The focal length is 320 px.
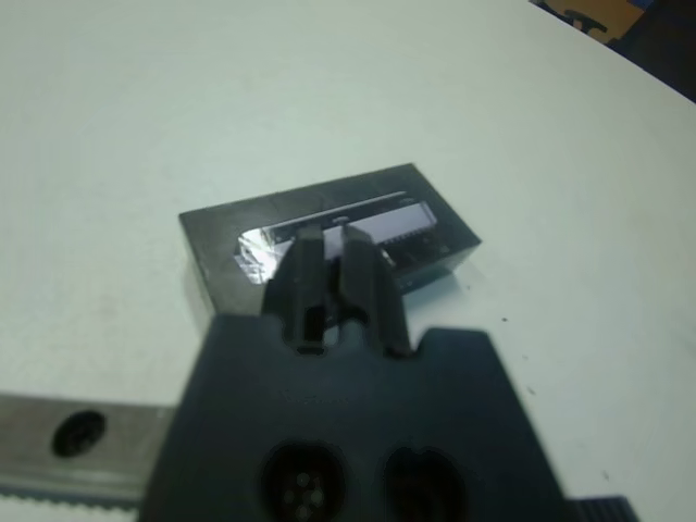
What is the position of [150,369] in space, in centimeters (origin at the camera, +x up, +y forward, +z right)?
(-3.5, 10.6, -6.0)

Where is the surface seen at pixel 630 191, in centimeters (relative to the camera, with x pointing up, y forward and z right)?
(5.1, 22.5, 21.4)

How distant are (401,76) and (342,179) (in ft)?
0.55

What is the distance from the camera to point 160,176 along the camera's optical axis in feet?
0.50

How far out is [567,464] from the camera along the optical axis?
0.11 meters

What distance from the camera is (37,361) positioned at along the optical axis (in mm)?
100

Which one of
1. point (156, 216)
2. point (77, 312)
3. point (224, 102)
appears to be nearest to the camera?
point (77, 312)

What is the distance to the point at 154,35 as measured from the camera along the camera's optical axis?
0.22 m

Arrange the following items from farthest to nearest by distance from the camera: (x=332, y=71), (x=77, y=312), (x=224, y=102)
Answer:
1. (x=332, y=71)
2. (x=224, y=102)
3. (x=77, y=312)

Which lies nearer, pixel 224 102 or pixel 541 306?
pixel 541 306

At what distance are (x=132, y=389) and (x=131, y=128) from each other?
13.5cm

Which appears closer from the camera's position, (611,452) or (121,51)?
(611,452)

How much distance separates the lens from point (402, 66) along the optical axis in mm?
268

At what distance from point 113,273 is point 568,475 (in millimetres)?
180

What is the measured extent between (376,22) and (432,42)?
58 mm

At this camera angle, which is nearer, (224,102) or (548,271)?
(548,271)

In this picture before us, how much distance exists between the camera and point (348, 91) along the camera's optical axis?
0.751ft

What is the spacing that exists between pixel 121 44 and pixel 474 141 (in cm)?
24.8

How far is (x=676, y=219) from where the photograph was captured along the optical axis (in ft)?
0.72

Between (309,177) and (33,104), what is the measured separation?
15.0 centimetres

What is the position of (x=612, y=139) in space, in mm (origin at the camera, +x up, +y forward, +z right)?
(106, 269, 240)

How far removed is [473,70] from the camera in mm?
293

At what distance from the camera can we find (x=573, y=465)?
11.2cm
